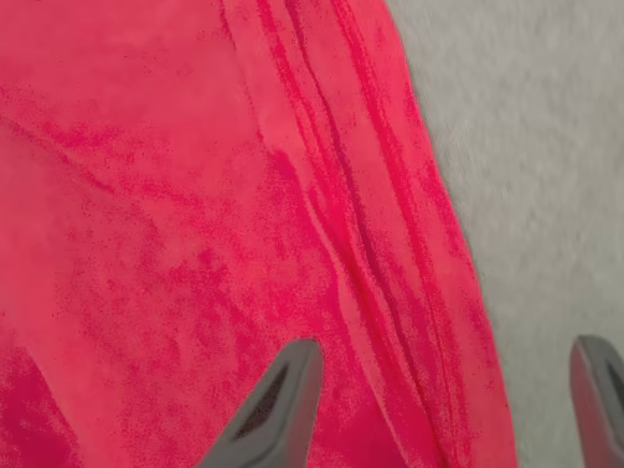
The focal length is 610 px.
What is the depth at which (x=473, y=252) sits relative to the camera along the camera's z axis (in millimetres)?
176

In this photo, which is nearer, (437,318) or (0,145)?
(437,318)

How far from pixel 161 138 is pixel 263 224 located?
0.047m

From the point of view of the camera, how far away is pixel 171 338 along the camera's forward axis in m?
0.184

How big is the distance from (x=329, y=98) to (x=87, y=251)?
0.086m

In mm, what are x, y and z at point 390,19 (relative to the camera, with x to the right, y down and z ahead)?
(25, -69, 195)

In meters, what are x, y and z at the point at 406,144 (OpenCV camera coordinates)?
(0.028, -0.026, 0.176)

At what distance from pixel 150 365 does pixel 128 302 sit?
21mm

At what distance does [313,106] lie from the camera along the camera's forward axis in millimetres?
184

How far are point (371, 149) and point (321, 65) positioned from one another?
34mm

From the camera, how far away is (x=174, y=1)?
218 mm

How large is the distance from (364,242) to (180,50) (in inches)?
3.69

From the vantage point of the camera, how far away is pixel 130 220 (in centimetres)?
20.2

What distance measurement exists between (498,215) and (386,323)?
0.158ft

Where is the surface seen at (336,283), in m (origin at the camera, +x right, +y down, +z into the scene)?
(0.007, 0.014, 0.169)

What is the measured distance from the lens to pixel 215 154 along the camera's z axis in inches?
7.73

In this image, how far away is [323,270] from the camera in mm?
173

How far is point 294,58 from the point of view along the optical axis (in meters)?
0.191

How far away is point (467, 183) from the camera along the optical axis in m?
0.183
